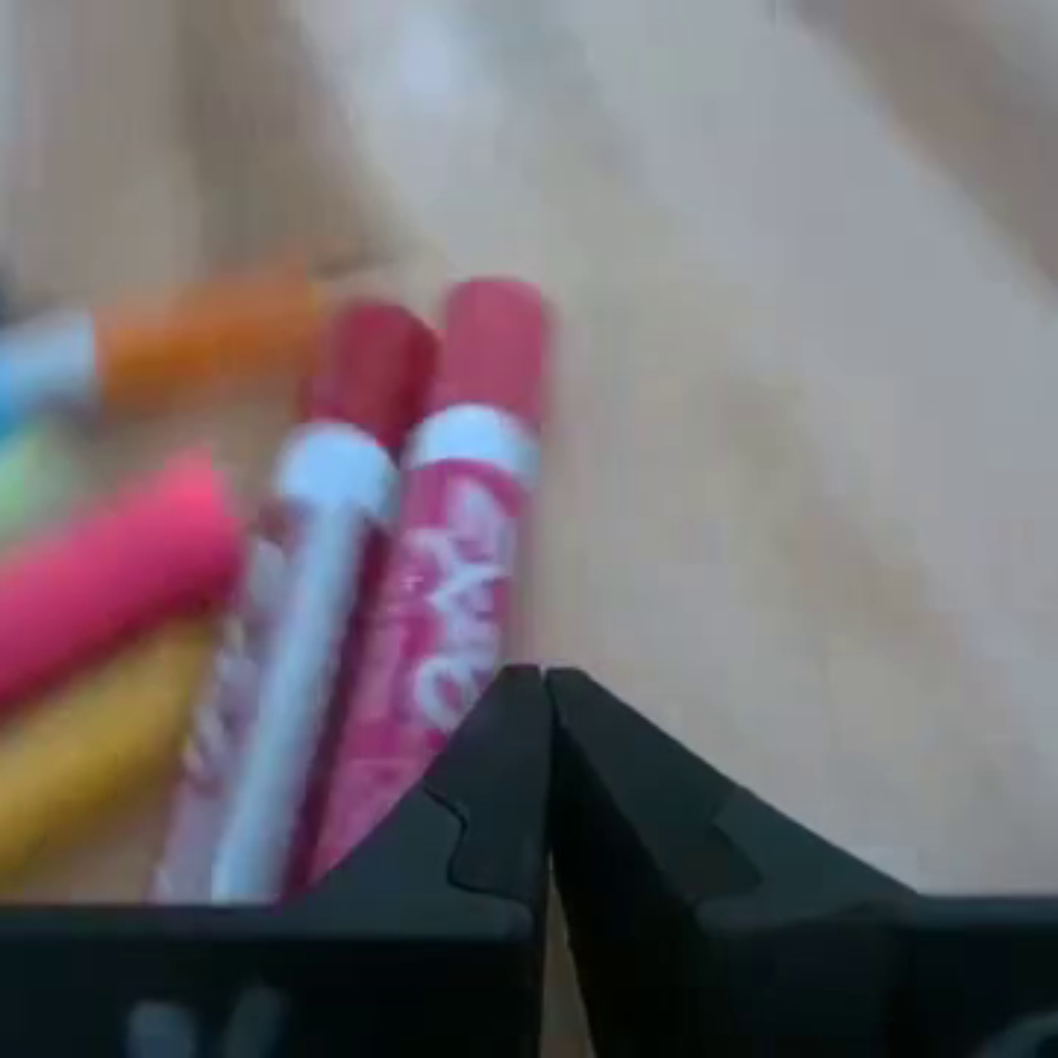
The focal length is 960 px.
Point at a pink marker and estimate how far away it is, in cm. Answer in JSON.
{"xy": [442, 598], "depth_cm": 11.5}
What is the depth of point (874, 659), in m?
0.118
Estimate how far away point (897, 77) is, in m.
0.184
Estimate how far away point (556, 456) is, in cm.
14.1
